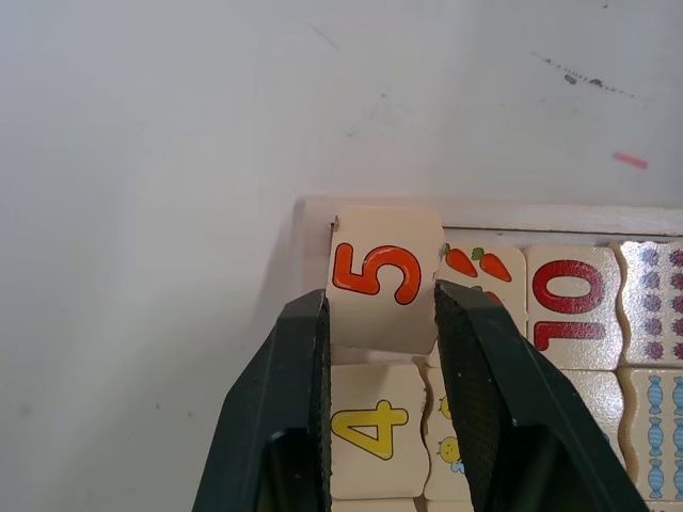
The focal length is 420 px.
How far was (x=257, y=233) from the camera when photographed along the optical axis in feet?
0.410

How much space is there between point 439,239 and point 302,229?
0.042 meters

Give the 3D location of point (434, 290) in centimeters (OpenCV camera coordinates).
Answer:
(2.2, 0.8, 9.8)

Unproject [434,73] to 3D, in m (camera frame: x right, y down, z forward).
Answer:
(0.030, -0.057, 0.131)

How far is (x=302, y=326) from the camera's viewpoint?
3.14 inches

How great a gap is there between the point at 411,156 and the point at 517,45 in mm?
51

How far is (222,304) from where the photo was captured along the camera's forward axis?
123 millimetres

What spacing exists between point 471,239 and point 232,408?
0.086m

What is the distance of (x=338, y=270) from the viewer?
0.101 metres

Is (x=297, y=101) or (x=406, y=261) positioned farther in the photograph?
(x=297, y=101)

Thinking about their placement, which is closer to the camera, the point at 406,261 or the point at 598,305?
the point at 406,261

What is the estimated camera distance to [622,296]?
121 mm

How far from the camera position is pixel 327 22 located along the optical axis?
13.2 cm

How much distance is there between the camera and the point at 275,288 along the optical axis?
0.404 ft

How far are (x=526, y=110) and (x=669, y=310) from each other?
73 mm

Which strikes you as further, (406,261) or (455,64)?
(455,64)

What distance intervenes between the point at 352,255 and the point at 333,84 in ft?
0.199

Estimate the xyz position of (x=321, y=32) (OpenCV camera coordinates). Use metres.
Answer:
(-0.006, -0.070, 0.132)

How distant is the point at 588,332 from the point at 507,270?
29 mm

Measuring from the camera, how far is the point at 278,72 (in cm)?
13.1

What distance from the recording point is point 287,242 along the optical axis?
12.5cm
